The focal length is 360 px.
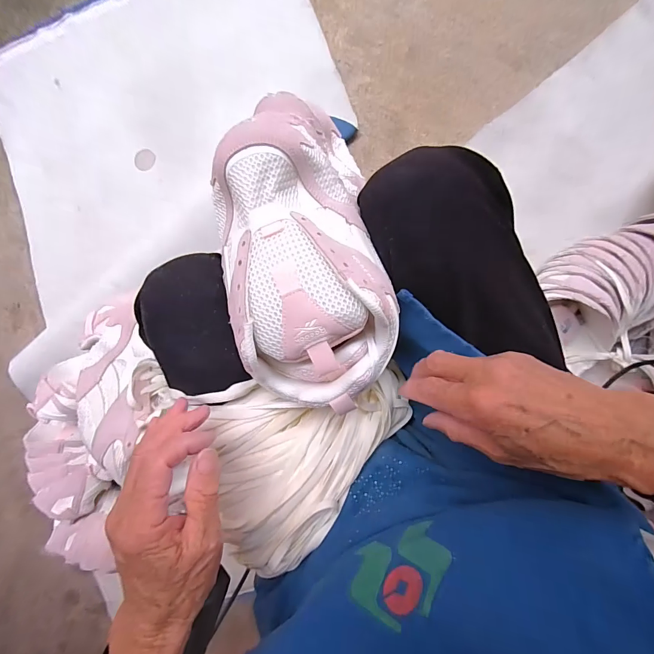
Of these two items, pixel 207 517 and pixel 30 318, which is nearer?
pixel 207 517

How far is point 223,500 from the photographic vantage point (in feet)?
0.986

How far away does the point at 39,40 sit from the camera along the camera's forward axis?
807mm

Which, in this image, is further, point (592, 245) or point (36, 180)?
point (36, 180)

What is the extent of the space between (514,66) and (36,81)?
102.9 centimetres

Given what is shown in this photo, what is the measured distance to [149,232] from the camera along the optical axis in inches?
31.04

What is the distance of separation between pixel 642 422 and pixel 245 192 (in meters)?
0.279

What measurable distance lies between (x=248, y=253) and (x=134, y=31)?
881 millimetres

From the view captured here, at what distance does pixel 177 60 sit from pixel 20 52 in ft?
1.266

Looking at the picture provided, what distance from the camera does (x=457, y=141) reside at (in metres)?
0.694

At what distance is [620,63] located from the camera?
638 millimetres

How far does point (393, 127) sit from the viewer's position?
2.353 feet

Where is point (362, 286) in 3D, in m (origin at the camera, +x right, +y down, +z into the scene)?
(0.023, -0.027, 0.234)

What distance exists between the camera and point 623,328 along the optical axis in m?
0.546

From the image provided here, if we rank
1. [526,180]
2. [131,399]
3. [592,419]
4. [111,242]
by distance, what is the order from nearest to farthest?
[592,419] < [131,399] < [526,180] < [111,242]

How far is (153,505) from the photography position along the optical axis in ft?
0.698

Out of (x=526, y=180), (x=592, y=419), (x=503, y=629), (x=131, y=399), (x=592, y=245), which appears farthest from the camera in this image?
(x=526, y=180)

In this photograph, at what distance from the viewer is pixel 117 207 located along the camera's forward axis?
31.35 inches

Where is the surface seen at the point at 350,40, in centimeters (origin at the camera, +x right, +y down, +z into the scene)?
(4.7, -57.8, 71.7)

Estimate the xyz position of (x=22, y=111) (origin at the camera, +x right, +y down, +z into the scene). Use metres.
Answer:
(-0.706, -0.500, 0.829)

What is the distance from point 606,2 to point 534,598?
968mm

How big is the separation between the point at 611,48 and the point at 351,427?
845mm

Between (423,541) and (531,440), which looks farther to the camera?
(423,541)
